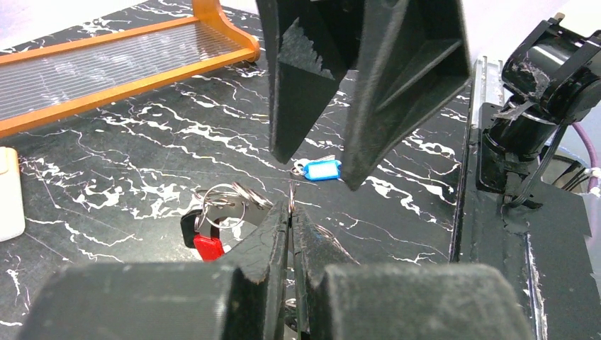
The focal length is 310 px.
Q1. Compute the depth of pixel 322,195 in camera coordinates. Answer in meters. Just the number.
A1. 0.326

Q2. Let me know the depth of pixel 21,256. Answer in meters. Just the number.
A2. 0.251

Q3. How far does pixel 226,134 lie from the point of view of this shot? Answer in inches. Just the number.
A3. 15.0

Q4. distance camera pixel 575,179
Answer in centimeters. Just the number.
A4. 38.3

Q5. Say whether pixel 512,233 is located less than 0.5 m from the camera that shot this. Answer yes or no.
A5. Yes

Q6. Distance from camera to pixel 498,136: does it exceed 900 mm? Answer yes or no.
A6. No

